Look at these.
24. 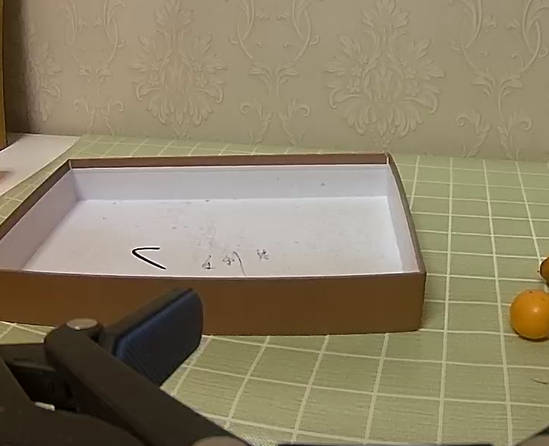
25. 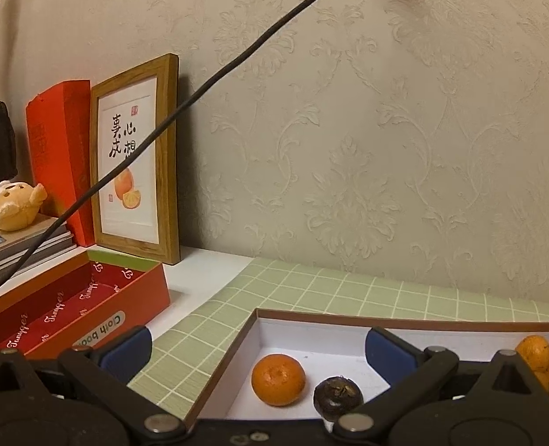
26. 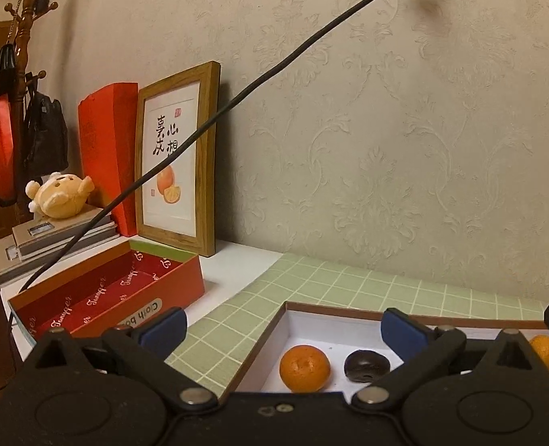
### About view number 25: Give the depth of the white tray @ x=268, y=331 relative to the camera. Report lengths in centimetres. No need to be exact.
31 cm.

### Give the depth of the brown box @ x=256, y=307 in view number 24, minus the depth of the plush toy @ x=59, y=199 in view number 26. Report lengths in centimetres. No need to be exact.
-23 cm.

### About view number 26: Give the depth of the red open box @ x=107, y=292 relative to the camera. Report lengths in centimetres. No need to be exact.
42 cm.

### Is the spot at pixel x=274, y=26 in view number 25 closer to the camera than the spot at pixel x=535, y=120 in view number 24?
Yep.

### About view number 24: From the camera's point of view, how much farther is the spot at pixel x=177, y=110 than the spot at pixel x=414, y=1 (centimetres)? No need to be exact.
15 cm.

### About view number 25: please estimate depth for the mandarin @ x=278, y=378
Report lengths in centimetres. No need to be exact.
23 cm.

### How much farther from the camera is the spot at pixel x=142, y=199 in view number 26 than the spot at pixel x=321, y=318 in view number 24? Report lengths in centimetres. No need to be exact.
29 cm.

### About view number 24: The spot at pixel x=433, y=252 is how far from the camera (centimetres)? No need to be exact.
45 cm.

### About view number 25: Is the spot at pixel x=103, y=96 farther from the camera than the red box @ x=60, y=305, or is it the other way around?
The spot at pixel x=103, y=96.

